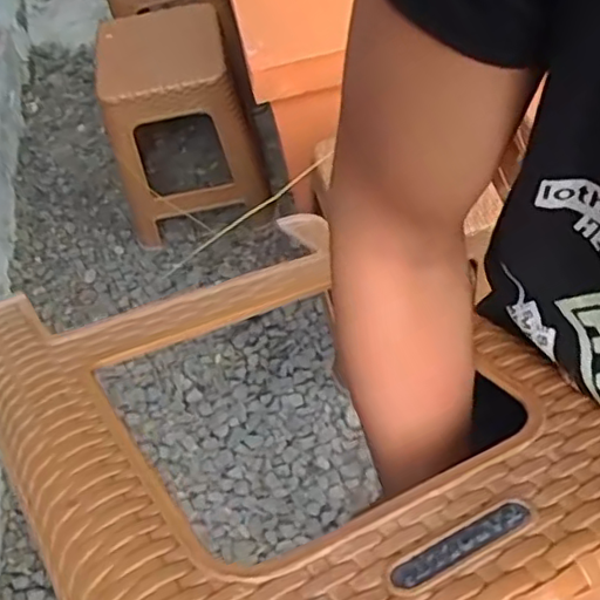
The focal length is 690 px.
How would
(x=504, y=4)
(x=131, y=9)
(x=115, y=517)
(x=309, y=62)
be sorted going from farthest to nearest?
1. (x=131, y=9)
2. (x=309, y=62)
3. (x=115, y=517)
4. (x=504, y=4)

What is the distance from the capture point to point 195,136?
1996mm

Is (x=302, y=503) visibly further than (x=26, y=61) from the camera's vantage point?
No

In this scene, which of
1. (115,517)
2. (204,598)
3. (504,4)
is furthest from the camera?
(115,517)

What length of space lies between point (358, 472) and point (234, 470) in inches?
10.06

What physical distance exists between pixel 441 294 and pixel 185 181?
61.81 inches

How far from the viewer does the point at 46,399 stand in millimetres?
442

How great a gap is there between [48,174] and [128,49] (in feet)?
1.811

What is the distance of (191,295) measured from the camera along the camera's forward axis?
537 millimetres

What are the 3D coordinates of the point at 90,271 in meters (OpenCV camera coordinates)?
(-0.521, -0.073, 1.713)

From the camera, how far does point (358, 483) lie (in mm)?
1428

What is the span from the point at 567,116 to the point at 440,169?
5.7 centimetres

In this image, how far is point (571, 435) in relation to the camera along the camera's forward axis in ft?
1.111

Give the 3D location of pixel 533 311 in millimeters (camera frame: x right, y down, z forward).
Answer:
(122, 5, 362)

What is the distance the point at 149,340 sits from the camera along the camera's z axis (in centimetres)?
48.6

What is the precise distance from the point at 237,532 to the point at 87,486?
1106mm

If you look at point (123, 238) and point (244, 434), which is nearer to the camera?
point (244, 434)

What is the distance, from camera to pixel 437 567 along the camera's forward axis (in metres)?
0.279

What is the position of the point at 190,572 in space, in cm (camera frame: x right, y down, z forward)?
(-4.7, 11.5, 29.9)

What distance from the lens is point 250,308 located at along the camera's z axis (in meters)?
0.512

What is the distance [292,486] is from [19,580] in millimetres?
559

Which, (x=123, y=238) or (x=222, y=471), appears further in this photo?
(x=123, y=238)

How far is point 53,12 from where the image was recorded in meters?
2.360
